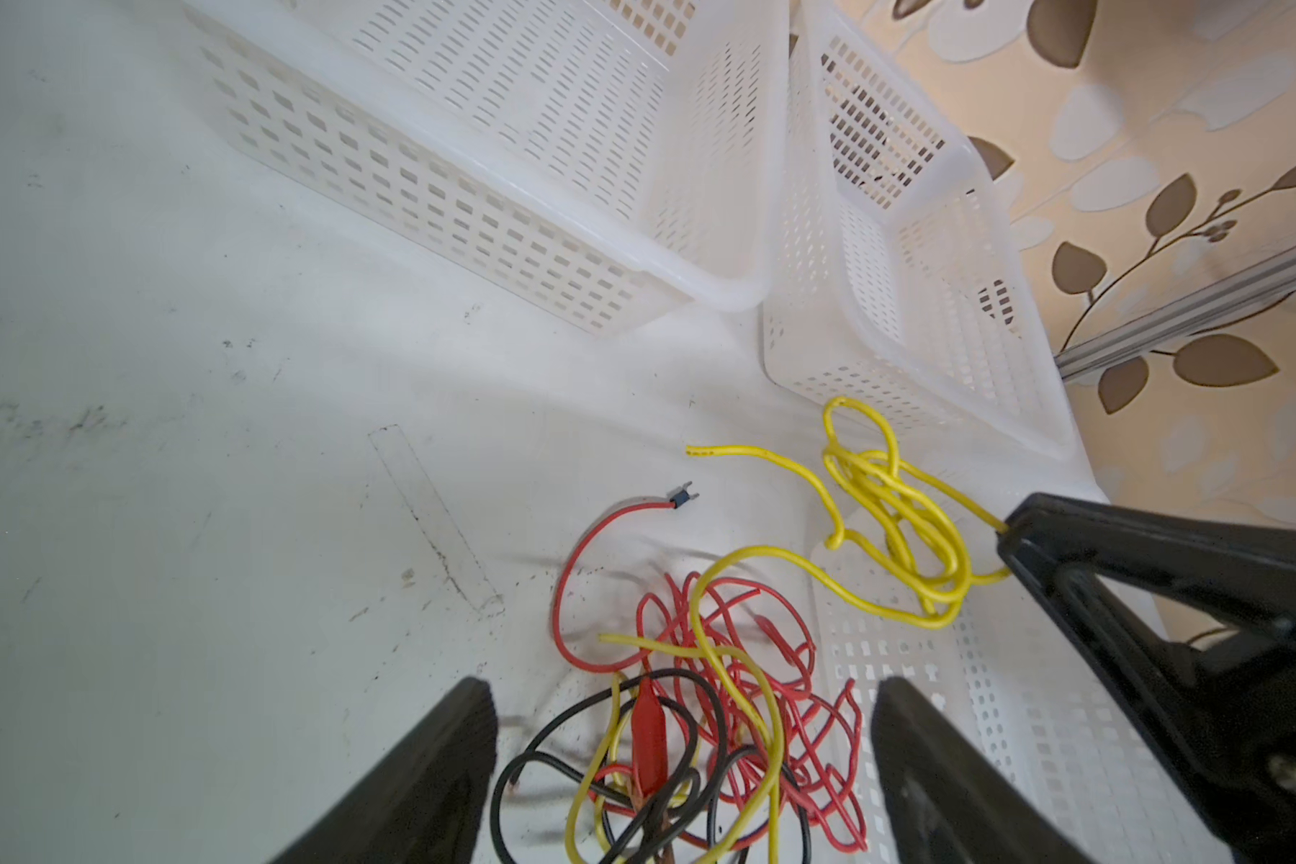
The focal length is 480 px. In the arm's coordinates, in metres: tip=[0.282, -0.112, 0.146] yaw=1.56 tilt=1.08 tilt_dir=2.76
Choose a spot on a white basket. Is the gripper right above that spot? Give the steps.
White basket: pixel (560, 139)
Spot straight below the gripper: (491, 712)
Gap right in the image ≈ -0.018 m (measured parallel to the ground, though from here the point appears right of the landing spot)
Gap up in the image ≈ 0.311 m
Image right, in the arm's axes = (cos(yaw), sin(yaw)) = (cos(1.56), sin(1.56)) = (0.011, 1.000)
Image up, in the arm's axes = (-sin(yaw), cos(yaw)) = (-1.000, 0.011)
Move = gap right · image right + gap up · image up = -0.018 · (0.011, 1.000) + 0.311 · (-1.000, 0.011) = (-0.311, -0.015) m
Goal = tip + move = (0.282, -0.112) + (-0.311, -0.015) = (-0.029, -0.127) m
Length of the move = √((-0.311)² + (-0.015)²) = 0.311 m
Lined up (within 0.02 m)? 0.311 ≥ 0.02, so no
